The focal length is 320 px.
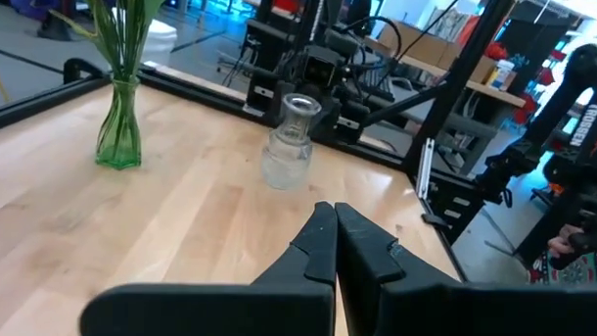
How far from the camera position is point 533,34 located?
9.564 feet

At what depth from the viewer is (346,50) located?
0.513m

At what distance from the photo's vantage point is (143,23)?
38.6cm

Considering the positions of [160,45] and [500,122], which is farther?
[500,122]

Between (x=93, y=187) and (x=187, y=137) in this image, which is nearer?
(x=93, y=187)

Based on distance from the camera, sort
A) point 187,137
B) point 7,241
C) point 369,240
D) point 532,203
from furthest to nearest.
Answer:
point 532,203
point 187,137
point 7,241
point 369,240

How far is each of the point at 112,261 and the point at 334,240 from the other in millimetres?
336

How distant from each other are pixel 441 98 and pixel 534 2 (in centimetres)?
476.1

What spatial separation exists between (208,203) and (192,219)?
0.144 feet

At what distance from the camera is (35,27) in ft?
10.289

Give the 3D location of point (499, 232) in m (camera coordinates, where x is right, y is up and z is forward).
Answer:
(1.771, -0.569, 2.743)

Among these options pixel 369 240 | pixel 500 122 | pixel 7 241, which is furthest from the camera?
pixel 500 122

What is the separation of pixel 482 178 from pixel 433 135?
0.239 metres

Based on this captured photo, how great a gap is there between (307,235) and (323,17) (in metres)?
0.579

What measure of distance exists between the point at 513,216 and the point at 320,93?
3.482 metres

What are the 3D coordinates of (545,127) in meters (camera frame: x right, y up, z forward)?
(0.588, 0.095, 0.737)

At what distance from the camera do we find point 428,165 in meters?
0.753

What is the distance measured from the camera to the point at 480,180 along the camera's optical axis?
86.8cm

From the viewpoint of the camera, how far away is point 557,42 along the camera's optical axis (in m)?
2.784

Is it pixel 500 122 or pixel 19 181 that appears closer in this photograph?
pixel 19 181

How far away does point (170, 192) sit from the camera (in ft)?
1.490

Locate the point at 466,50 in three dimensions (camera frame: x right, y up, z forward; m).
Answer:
(0.362, 0.253, 0.672)

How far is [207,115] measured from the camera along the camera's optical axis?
0.716 m
